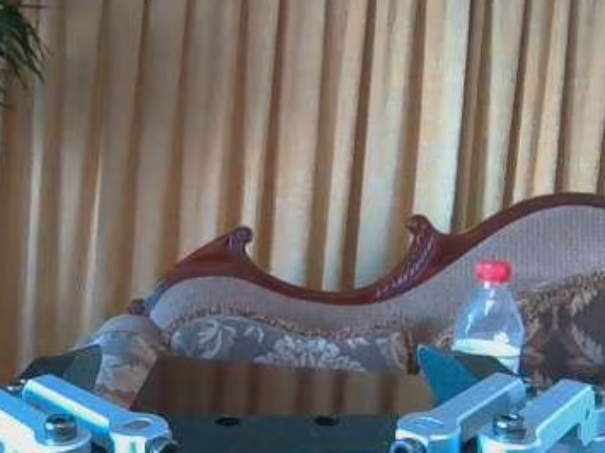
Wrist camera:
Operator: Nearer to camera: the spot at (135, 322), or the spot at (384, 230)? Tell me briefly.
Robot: I'd say the spot at (135, 322).
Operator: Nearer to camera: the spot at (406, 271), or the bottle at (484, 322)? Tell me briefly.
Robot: I'd say the bottle at (484, 322).
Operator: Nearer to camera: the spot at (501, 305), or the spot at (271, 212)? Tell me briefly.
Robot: I'd say the spot at (501, 305).
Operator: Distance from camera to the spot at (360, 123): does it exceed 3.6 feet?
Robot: yes
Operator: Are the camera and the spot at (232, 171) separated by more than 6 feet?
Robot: yes
